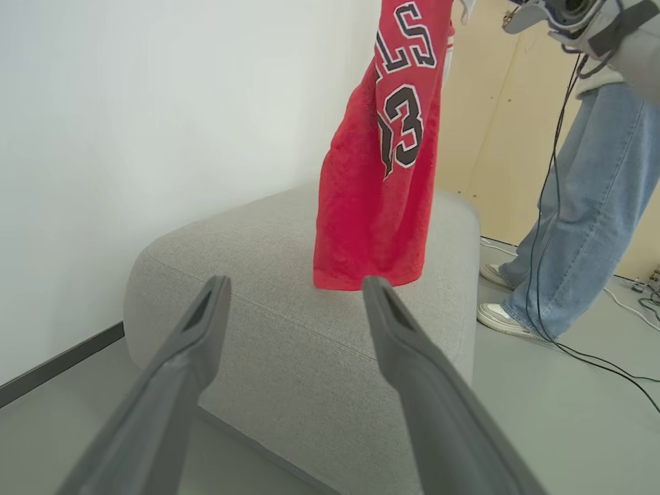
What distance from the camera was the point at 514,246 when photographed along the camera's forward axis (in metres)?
2.004

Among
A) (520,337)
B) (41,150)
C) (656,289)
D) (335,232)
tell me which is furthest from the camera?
(656,289)

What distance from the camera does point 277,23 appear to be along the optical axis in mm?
985

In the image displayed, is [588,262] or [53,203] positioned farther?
[588,262]

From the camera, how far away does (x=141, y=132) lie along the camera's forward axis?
70.5cm

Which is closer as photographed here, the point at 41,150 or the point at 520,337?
the point at 41,150

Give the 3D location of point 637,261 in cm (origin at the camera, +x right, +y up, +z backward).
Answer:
(156.5, -7.2, -175.0)

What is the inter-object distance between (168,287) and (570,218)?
1097mm

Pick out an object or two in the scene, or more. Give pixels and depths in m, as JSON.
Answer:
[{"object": "red jersey", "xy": [380, 179], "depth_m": 0.411}, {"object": "cushion", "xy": [304, 344], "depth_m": 0.448}]

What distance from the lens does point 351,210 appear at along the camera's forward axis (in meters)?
0.427

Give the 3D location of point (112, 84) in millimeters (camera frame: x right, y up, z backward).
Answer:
(-422, 317, -617)

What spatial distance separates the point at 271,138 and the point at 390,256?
2.841 ft

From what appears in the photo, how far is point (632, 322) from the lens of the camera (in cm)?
141.0

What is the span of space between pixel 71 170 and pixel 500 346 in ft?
4.028

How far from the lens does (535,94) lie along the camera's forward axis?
1762 millimetres

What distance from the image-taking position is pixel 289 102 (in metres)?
1.179

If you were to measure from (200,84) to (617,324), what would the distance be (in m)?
1.714

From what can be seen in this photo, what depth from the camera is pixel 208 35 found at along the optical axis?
2.559 ft
